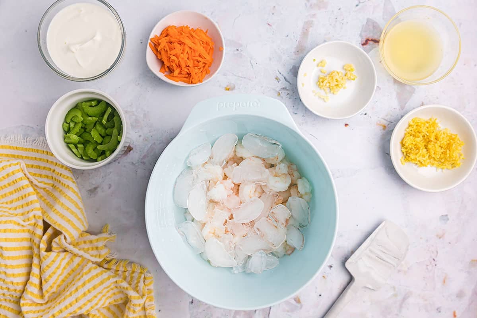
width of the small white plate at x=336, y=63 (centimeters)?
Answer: Looks like 9.9 centimeters.
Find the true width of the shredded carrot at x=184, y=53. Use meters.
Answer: Looks like 0.079 meters.
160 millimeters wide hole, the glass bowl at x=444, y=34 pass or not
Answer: yes
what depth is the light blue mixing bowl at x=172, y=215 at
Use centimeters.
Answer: Somewhere near 52.7 centimeters.
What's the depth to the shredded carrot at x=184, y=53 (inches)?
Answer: It's roughly 22.1 inches from the lens.
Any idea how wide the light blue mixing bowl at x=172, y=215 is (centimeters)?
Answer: I'd estimate 22.7 centimeters.
